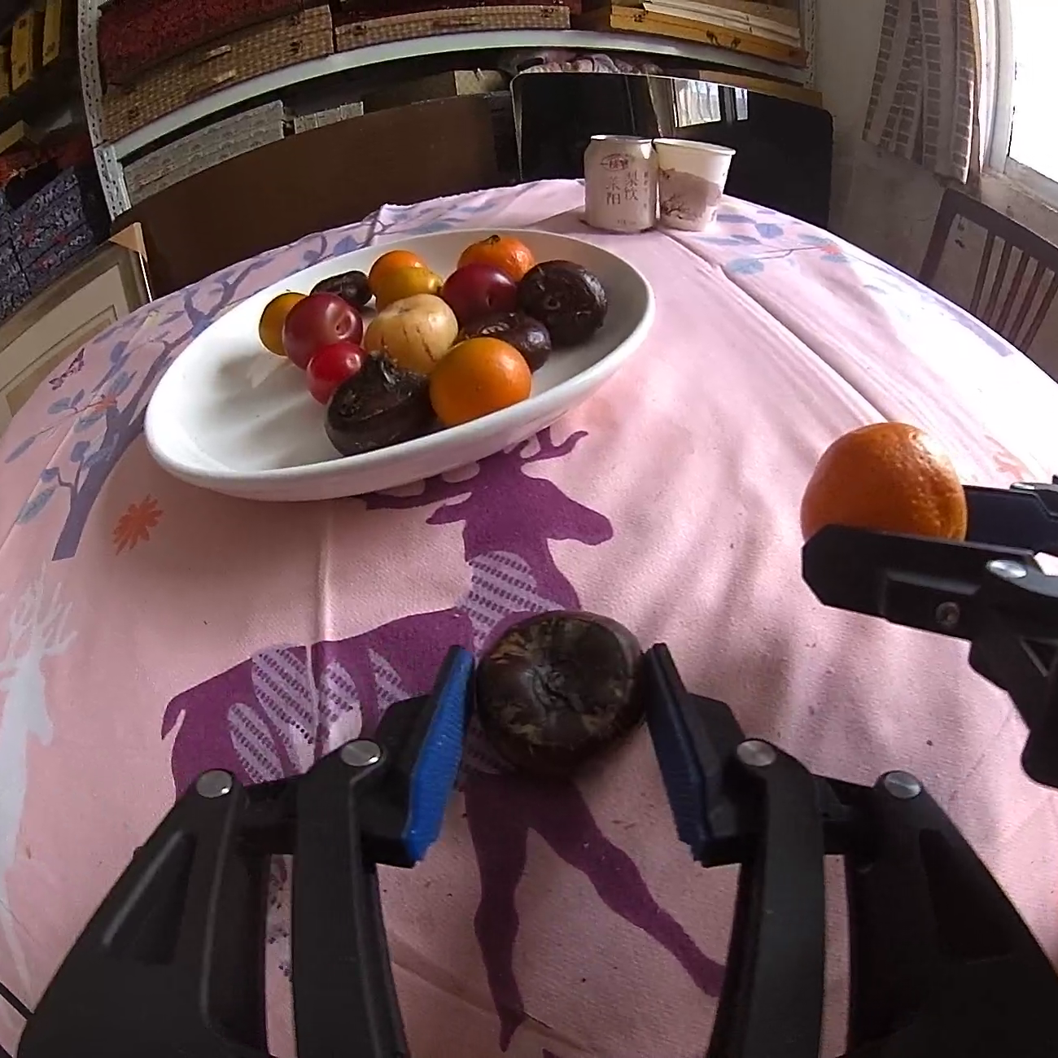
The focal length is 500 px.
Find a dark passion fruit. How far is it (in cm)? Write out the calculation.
Location: (558, 699)
Edges: (475, 687), (641, 701)
Span in the image = sqrt((641 - 475)^2 + (701 - 687)^2) = 167 px
Real span: about 3.8 cm
Depth = focal length * real span / span in the image = 500 * 3.8 / 167 = 11.4 cm
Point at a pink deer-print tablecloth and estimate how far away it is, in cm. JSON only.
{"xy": [726, 391], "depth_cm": 21.6}
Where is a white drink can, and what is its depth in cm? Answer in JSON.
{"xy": [620, 184], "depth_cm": 34.5}
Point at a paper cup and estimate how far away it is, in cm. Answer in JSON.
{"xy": [688, 184], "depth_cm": 34.7}
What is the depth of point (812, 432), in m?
0.195
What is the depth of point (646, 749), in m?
0.117
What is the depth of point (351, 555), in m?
0.160
